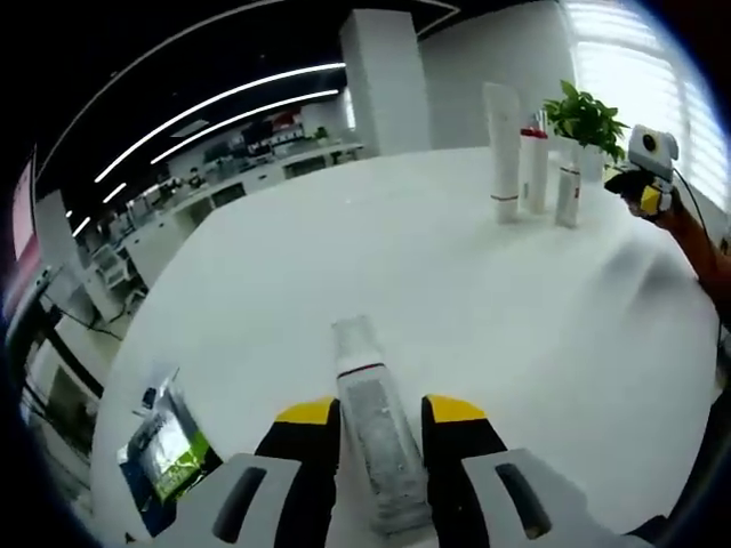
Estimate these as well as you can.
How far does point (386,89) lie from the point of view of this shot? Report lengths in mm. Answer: ~2047 mm
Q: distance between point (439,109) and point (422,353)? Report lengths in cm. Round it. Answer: ~403 cm
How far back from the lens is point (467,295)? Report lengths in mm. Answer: ~192 mm
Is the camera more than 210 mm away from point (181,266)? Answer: yes
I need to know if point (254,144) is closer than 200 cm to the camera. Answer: no
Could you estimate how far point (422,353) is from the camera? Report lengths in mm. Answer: ~155 mm
